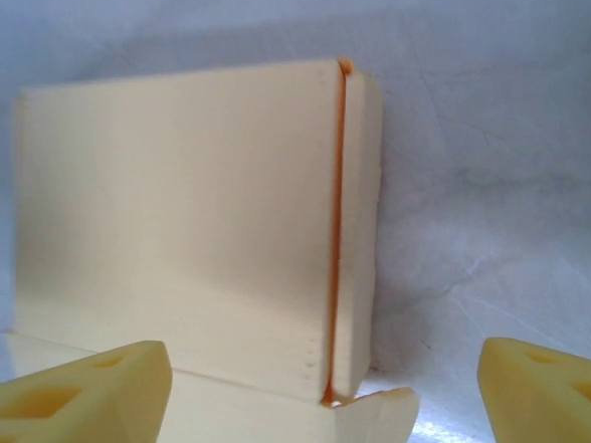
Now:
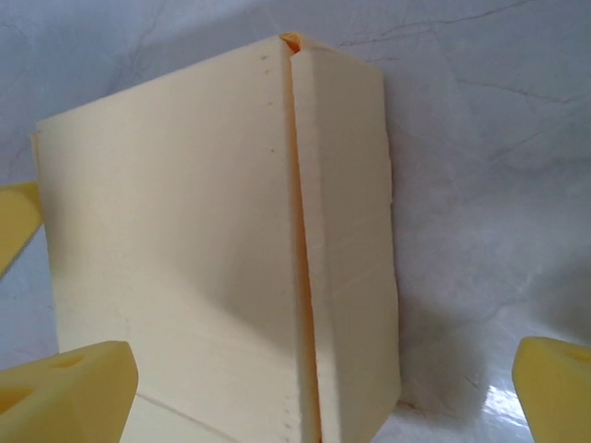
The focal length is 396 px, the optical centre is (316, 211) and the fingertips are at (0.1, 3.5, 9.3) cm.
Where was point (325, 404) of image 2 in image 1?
[340, 346]
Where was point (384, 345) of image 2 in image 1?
[365, 313]
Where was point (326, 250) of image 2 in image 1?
[356, 224]
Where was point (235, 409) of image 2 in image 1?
[248, 361]
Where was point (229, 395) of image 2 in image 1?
[243, 350]
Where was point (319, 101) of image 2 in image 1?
[364, 112]
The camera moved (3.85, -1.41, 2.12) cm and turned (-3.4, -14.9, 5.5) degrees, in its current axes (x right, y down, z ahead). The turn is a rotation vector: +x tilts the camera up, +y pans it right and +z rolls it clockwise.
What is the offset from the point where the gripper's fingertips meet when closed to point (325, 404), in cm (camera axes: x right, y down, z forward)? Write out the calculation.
Match in image 1: (340, 346)
Lens distortion: small
With the camera's turn undone = (340, 346) rotated by (3.4, 14.9, -5.5) degrees = (458, 319)
Shift in x = 458 - 325 = 133 px
Pixels from centre = 458 - 316 = 142 px
Depth = (focal length · move right - pixels from centre · move ahead) / shift = (396 · 3.85 - 142 · 2.12) / 133 = (1524.6 - 301.04) / 133 = 1223.56 / 133 = 9.2 cm
Right of the camera = (x - centre x) · depth / focal length = (325 - 316) · 9.2 / 396 = 0.2 cm
Down from the camera = (y - centre y) · depth / focal length = (404 - 211) · 9.2 / 396 = 4.5 cm
From the fingertips = (right, down, depth) - fingertips = (0.2, 4.5, 9.2) - (0.1, 3.5, 9.3) = (0.1, 1.0, -0.1) cm
Would the fingertips close on that exact spot? yes
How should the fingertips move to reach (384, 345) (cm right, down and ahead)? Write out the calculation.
Match in image 1: (365, 313)
Lens distortion: small
With the camera's turn undone = (365, 313) rotated by (3.4, 14.9, -5.5) degrees = (483, 284)
Shift in x = 483 - 384 = 99 px
Pixels from centre = 483 - 316 = 167 px
Depth = (focal length · move right - pixels from centre · move ahead) / shift = (396 · 3.85 - 167 · 2.12) / 99 = (1524.6 - 354.04) / 99 = 1170.56 / 99 = 11.8 cm
Right of the camera = (x - centre x) · depth / focal length = (384 - 316) · 11.8 / 396 = 2.0 cm
Down from the camera = (y - centre y) · depth / focal length = (345 - 211) · 11.8 / 396 = 4.0 cm
From the fingertips = (right, down, depth) - fingertips = (2.0, 4.0, 11.8) - (0.1, 3.5, 9.3) = (1.9, 0.5, 2.5) cm
Would the fingertips close on that exact spot? no
